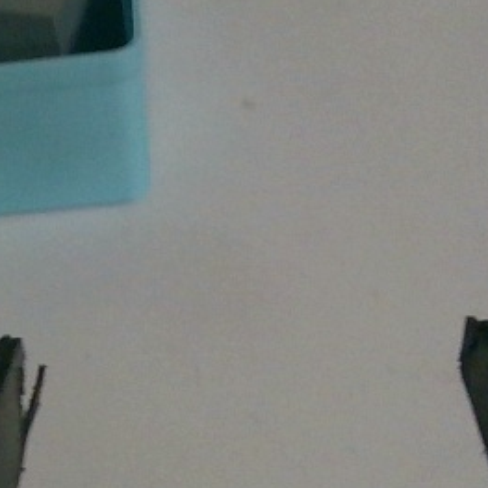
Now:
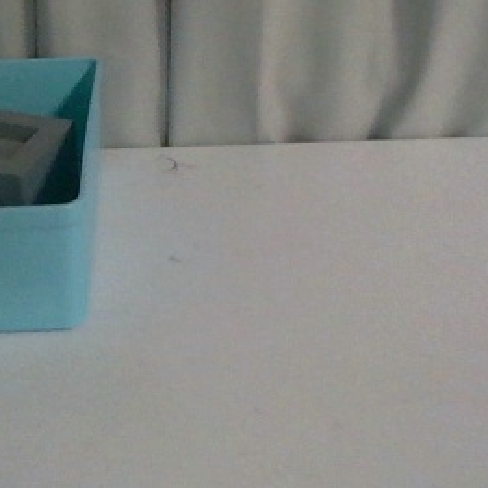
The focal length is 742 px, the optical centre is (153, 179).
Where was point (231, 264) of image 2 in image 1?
[318, 106]
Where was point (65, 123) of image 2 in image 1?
out of view
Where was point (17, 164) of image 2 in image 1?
out of view
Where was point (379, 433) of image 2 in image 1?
out of view
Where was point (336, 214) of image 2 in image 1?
[441, 34]
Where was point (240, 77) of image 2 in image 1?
out of view
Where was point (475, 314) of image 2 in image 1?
out of view
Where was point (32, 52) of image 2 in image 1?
out of view
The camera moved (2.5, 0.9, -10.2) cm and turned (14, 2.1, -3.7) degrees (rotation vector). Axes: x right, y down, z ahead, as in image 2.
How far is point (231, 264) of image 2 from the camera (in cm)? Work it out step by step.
In image 1: (318, 106)
Lens distortion: small
With the camera's turn undone = (318, 106) rotated by (-14, -2.1, 3.7) degrees = (289, 298)
Disparity in x = 289 − 231 = 58 px
Pixels from centre = 289 − 153 = 136 px
Depth = (focal length × move right − pixels from centre × move ahead) / disparity = (742 × 2.5 − 136 × (-10.2)) / 58 = (1855 − (-1387.2)) / 58 = 3242.2 / 58 = 55.9 cm
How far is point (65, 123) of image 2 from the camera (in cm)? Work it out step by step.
In image 1: out of view, so can't triangulate
Estimated depth ≈ 56.7 cm
